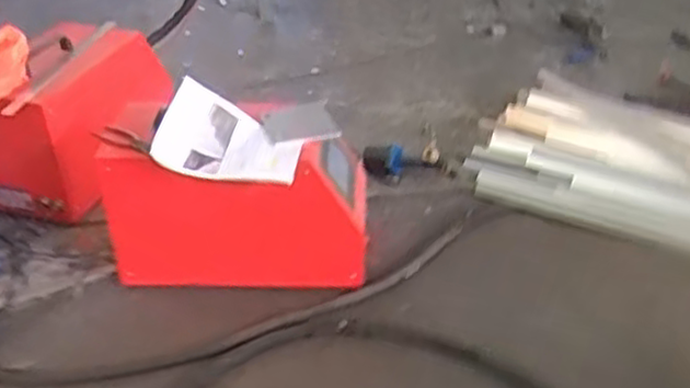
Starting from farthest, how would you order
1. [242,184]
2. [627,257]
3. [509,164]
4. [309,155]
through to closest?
[509,164] > [627,257] > [309,155] > [242,184]

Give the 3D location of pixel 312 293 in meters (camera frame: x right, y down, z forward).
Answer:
(-0.070, 0.218, 1.689)

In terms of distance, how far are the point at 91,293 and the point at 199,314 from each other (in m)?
0.270

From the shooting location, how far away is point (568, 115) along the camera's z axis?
212.2 cm

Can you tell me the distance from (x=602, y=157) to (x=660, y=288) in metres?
0.405

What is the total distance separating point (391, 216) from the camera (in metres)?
1.965

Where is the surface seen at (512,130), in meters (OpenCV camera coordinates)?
(0.479, -0.180, 2.171)

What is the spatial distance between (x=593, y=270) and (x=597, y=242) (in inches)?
4.03

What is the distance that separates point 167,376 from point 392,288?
521mm

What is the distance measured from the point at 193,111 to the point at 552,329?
2.971 feet

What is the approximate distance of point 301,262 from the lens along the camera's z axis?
1.650m

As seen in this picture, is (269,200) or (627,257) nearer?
(269,200)

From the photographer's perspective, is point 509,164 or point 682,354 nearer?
point 682,354

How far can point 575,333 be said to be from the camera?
1.670m

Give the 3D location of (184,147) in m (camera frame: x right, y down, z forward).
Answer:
(-0.312, -0.091, 1.514)

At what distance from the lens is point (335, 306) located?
166.4 centimetres

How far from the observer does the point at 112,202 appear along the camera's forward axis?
1.653 meters

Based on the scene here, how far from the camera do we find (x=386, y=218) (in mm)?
1975

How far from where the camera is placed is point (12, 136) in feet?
5.982

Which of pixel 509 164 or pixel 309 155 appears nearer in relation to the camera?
pixel 309 155

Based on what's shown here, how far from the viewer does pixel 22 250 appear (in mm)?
1843

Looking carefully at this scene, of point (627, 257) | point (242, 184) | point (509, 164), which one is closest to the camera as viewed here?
point (242, 184)

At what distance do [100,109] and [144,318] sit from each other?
0.500 metres
